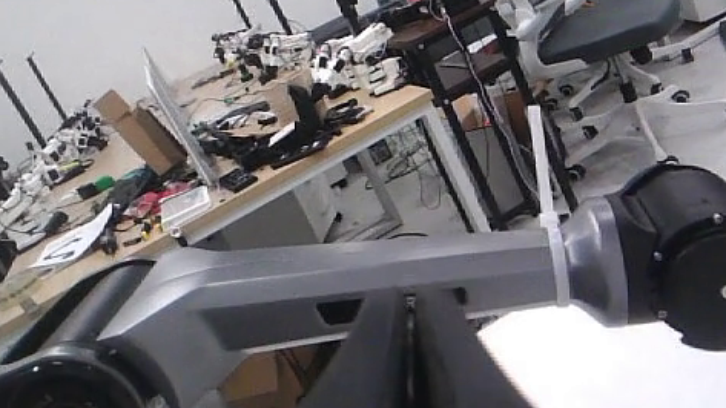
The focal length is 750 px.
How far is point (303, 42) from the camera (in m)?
3.132
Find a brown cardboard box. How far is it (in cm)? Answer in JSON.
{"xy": [138, 126], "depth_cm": 218.8}
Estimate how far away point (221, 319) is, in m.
0.373
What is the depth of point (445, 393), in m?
0.087
